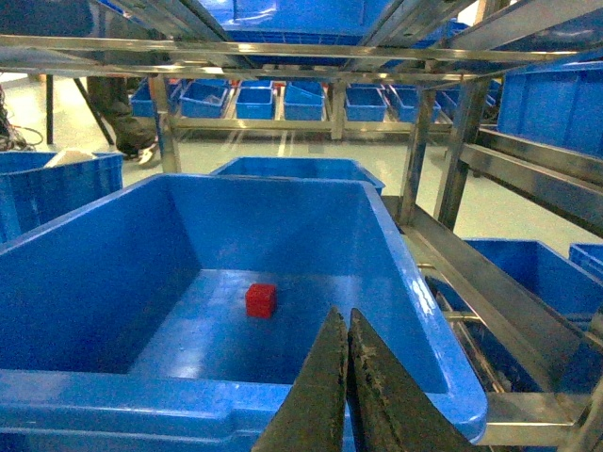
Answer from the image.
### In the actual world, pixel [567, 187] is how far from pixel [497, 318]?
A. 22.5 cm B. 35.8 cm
A. 22.5 cm

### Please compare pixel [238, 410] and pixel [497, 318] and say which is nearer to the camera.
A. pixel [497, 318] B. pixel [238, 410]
B. pixel [238, 410]

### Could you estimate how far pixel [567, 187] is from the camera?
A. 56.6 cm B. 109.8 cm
A. 56.6 cm

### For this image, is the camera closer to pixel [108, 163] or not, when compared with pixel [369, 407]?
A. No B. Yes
A. No

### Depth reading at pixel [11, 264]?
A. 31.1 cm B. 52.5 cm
A. 31.1 cm

